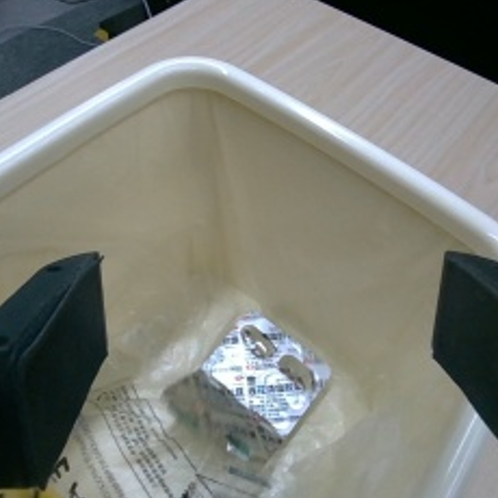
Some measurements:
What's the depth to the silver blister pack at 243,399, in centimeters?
That's 24.6 centimeters.

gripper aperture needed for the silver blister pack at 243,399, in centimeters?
Best guess: 6.7 centimeters.

